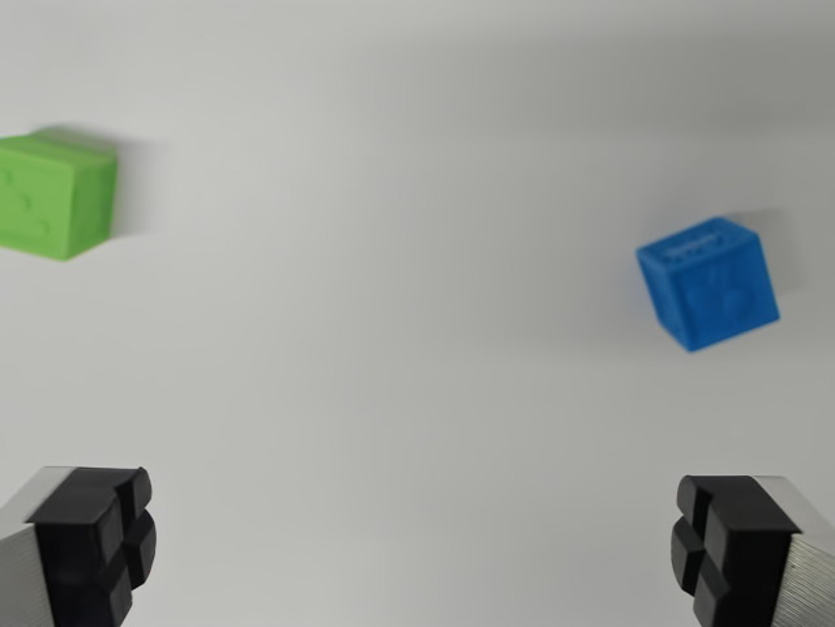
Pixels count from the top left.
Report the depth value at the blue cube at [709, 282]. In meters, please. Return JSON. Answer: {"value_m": 0.379}
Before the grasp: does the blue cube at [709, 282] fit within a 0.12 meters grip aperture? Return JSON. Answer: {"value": true}
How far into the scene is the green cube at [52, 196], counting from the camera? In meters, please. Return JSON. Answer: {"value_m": 0.356}
